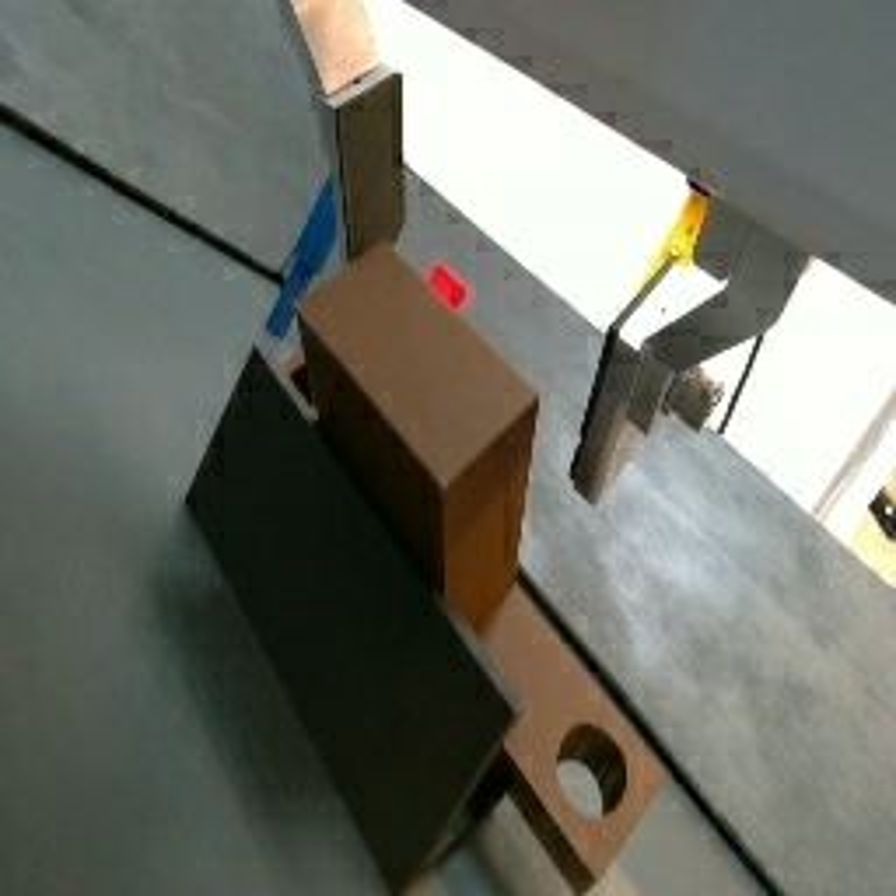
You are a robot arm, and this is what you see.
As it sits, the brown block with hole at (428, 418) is 3.6 inches tall.
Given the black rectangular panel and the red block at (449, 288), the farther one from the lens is the red block.
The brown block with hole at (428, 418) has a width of 2.0 inches.
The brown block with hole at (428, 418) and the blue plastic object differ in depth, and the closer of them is the brown block with hole.
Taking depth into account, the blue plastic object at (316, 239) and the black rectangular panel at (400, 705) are 11.9 inches apart.
